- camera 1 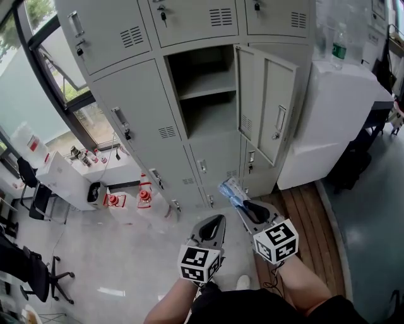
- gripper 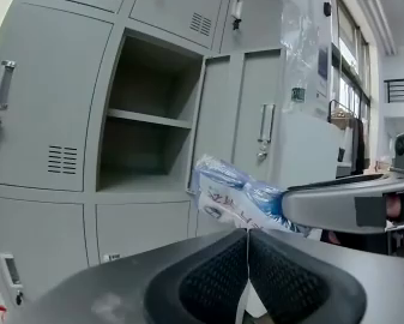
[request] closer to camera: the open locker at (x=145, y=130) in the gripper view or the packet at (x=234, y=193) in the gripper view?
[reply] The packet.
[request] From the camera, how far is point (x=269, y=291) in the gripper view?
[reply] 8.5cm.
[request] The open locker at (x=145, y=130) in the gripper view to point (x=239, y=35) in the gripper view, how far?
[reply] 58.8cm.
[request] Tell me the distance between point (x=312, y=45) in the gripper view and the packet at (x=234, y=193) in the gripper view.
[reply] 116.3cm.
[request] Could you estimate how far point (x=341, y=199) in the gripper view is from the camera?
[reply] 9.9cm.
